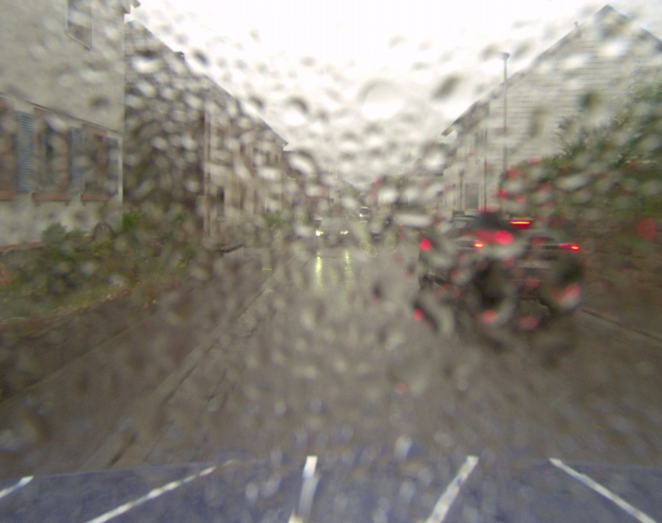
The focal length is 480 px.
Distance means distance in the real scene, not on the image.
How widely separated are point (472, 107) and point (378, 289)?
1705 centimetres

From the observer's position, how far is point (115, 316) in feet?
19.5

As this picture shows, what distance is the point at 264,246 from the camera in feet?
61.6

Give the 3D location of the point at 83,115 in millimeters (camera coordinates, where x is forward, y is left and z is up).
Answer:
(9846, 5392, 3165)

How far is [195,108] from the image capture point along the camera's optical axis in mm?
17559

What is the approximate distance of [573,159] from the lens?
615 inches

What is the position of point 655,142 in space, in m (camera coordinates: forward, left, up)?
(9.84, -6.62, 2.46)

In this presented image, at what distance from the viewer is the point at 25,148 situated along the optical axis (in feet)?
26.0

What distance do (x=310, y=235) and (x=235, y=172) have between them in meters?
12.4

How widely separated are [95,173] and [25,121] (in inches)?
115

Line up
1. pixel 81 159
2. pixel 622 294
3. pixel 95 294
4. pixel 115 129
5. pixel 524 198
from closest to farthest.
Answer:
pixel 95 294
pixel 622 294
pixel 81 159
pixel 115 129
pixel 524 198

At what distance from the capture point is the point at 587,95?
2342cm

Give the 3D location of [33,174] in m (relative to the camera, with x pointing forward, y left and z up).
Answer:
(8.40, 5.49, 1.59)

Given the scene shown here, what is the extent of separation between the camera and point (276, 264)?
15.7m

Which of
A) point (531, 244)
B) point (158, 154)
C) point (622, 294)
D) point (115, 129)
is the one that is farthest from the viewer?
point (158, 154)

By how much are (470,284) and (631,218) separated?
232 inches

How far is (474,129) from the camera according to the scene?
2791 centimetres

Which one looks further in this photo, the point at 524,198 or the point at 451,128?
the point at 451,128

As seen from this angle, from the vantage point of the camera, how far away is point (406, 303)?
8.77 meters

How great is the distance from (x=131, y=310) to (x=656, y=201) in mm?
10250

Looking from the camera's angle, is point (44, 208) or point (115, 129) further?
point (115, 129)

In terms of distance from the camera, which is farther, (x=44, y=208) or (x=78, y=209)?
(x=78, y=209)

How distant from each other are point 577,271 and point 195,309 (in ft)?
19.2
